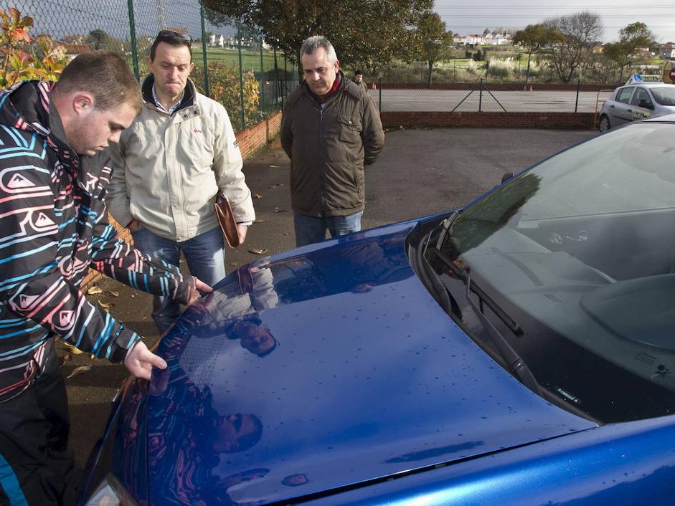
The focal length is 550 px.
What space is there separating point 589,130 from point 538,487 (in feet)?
57.4

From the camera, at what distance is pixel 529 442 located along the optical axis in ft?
3.82

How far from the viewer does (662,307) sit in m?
1.53

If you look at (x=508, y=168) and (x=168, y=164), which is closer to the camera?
(x=168, y=164)

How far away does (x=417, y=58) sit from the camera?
19033 mm

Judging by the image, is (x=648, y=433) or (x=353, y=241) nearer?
(x=648, y=433)

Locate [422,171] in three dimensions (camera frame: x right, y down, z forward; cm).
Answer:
(149, -142, 961)

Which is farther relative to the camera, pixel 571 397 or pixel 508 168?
pixel 508 168

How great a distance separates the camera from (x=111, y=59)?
5.59ft

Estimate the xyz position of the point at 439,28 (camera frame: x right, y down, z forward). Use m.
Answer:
(6.63, -14.61, 35.68)

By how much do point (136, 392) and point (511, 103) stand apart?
88.1 feet

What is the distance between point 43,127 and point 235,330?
2.70 ft

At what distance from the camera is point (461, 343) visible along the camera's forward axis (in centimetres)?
151

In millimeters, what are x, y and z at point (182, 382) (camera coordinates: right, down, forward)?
(-446, 373, 1616)

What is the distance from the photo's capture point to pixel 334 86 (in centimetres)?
334

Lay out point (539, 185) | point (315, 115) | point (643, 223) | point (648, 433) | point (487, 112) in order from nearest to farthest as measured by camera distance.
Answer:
point (648, 433), point (643, 223), point (539, 185), point (315, 115), point (487, 112)

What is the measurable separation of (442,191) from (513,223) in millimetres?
5998

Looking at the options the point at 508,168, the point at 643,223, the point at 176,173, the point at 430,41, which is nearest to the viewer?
the point at 643,223

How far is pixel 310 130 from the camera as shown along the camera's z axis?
11.1ft

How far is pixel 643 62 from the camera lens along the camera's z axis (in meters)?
37.7

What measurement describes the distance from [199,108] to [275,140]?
31.7ft

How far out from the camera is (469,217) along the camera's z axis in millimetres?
2348

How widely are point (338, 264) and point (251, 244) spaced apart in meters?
3.46
